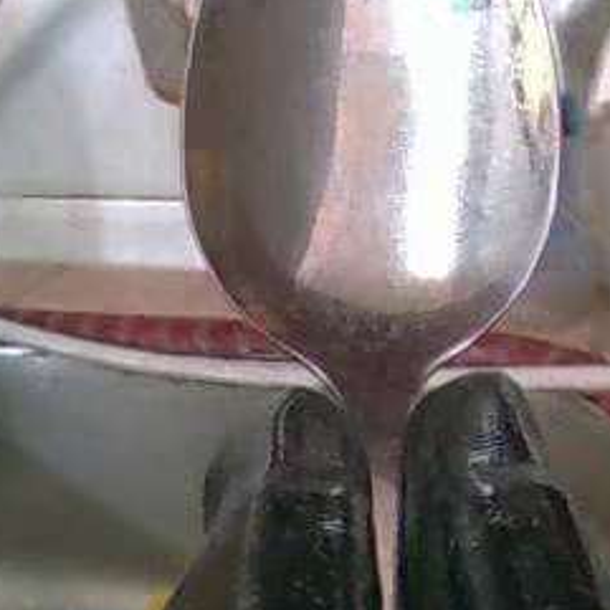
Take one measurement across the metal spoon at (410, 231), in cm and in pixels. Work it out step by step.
True size ≈ 3.9 cm
Opposite edges: (196, 231), (545, 231)
Size in the image = 545 − 196 = 349 px
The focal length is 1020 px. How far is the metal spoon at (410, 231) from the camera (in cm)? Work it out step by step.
Distance = focal length × true size ÷ size in the image = 1020 × 3.9 ÷ 349 = 11.4 cm
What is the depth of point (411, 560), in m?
0.08
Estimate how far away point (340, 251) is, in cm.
11.4
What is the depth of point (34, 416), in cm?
47.7
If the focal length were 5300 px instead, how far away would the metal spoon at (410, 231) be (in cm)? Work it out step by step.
Distance = focal length × true size ÷ size in the image = 5300 × 3.9 ÷ 349 = 59.2 cm
